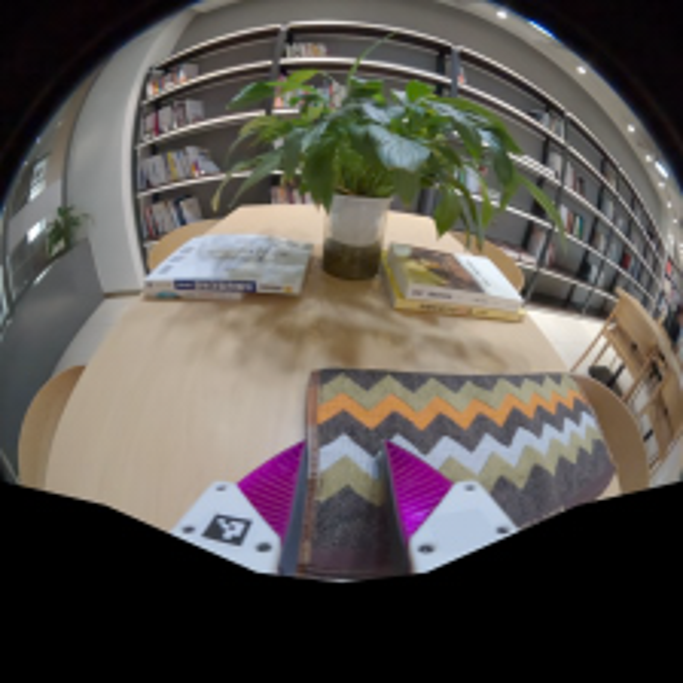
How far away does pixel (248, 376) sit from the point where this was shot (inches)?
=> 9.8 in.
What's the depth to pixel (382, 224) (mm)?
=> 374 mm.
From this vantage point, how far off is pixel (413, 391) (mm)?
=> 234 mm.
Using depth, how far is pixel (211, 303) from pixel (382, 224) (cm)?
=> 27.5 cm.
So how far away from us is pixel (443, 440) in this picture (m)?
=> 0.195 m.
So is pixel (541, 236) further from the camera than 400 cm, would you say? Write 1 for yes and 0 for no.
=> 0
